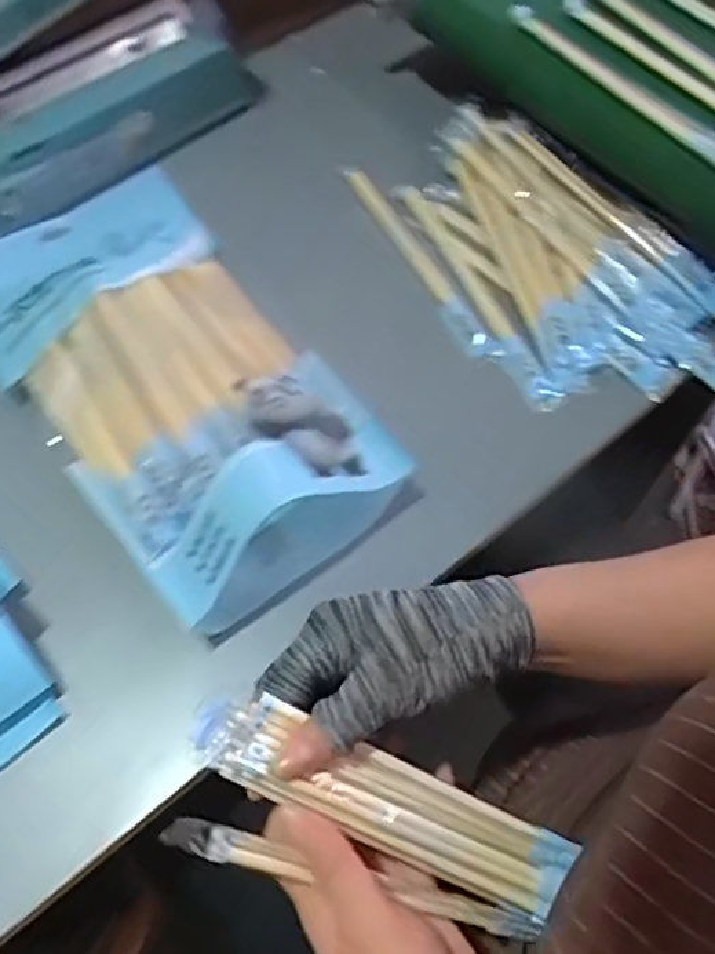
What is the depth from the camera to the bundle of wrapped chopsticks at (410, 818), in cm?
36.6
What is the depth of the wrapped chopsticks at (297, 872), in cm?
35.1
